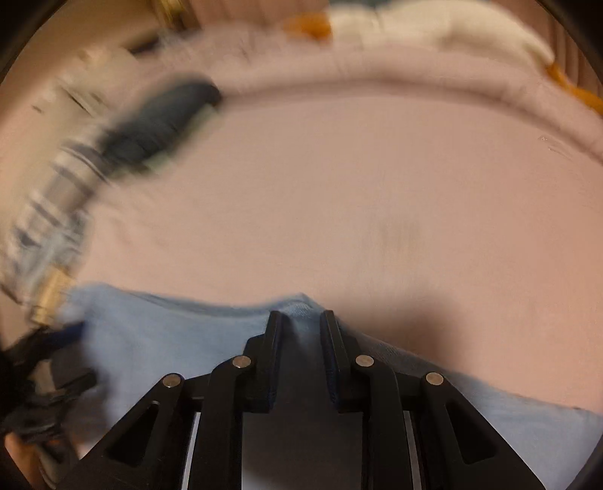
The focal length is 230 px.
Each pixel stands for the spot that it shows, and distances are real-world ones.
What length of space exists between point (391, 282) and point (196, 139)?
0.353m

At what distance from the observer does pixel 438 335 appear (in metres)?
0.122

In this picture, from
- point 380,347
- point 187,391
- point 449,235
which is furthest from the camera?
point 449,235

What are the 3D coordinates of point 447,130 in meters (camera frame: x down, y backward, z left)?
(-0.158, -0.221, -0.184)

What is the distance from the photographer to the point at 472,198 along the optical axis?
17.0 centimetres

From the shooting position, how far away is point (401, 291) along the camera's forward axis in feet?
0.479

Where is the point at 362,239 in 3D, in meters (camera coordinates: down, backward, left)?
(-0.013, -0.180, -0.048)

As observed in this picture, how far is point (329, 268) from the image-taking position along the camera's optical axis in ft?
0.565

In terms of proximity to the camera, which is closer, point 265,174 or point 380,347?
point 380,347

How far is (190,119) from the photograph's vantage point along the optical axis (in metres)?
0.297

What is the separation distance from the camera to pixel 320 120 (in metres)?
0.280

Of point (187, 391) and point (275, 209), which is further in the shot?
point (275, 209)

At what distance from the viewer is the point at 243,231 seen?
0.211 meters

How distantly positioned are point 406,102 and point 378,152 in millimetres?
147

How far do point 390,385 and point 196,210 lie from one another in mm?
246

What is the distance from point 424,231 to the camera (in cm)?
16.9

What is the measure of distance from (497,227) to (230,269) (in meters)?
0.240

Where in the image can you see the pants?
(170, 339)
